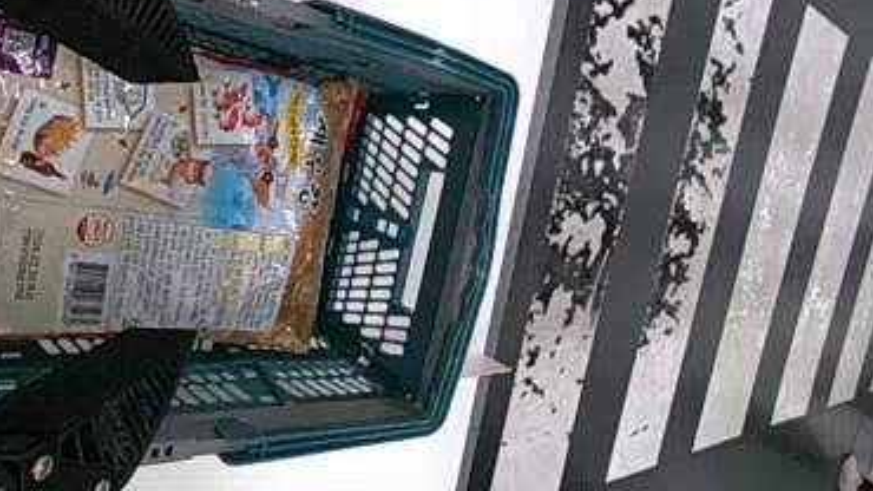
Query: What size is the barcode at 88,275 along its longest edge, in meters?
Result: It's about 0.031 m long.
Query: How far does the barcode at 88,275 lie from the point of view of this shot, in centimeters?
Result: That's 24.9 cm.
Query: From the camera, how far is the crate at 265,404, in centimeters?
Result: The depth is 26.6 cm.
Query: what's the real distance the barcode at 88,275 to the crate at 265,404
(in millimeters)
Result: I get 110 mm.
